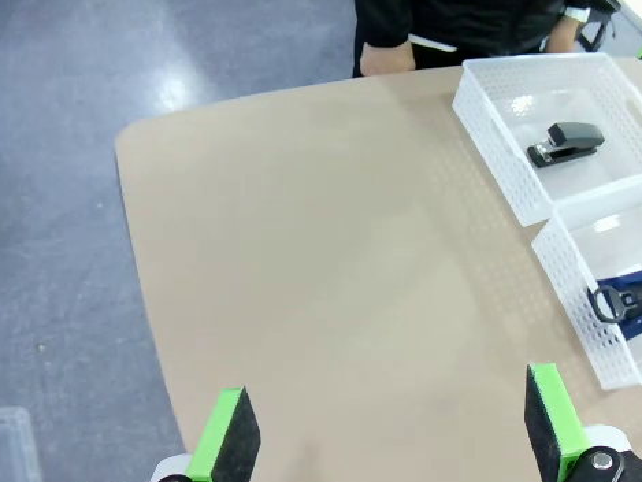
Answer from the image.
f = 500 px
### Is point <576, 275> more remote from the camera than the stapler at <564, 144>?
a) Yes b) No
b)

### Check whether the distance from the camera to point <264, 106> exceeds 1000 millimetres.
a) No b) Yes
a)

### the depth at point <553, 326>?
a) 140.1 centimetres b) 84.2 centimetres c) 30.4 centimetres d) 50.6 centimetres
d)

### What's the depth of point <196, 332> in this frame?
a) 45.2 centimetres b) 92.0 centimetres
a)

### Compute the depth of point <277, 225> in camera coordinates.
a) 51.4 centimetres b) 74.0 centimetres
a)

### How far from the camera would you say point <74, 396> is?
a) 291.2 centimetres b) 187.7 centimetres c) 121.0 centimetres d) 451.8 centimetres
c)

